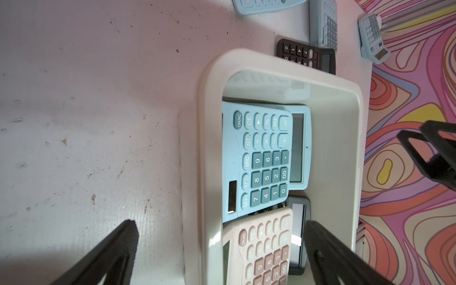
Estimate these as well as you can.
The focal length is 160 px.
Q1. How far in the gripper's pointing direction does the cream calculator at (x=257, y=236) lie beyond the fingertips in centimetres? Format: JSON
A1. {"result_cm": 6.2}

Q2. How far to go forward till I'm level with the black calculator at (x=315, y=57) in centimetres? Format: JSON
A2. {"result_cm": 31.5}

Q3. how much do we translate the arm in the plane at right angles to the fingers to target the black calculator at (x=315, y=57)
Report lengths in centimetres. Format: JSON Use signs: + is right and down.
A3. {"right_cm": 18.6, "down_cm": -8.1}

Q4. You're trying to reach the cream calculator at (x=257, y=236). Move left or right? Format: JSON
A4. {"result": "right"}

